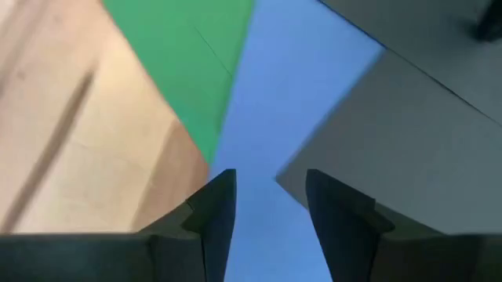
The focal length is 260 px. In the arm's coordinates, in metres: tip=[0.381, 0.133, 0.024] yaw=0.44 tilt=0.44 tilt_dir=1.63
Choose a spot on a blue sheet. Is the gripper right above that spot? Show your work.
Blue sheet: pixel (289, 117)
Where the gripper would land: (257, 177)
Gap right in the image ≈ 0.018 m
Gap up in the image ≈ 0.034 m
Image right, in the arm's axes = (cos(yaw), sin(yaw)) = (cos(0.44), sin(0.44)) = (0.905, 0.426)
Image up, in the arm's axes = (-sin(yaw), cos(yaw)) = (-0.426, 0.905)
Move = gap right × image right + gap up × image up = 0.018 × (0.905, 0.426) + 0.034 × (-0.426, 0.905) = (0.002, 0.038) m
Goal = tip + move = (0.381, 0.133) + (0.002, 0.038) = (0.383, 0.171) m
Length of the move = √(0.002² + 0.038²) = 0.038 m
Lined up (within 0.02 m)? 0.038 ≥ 0.02, so no
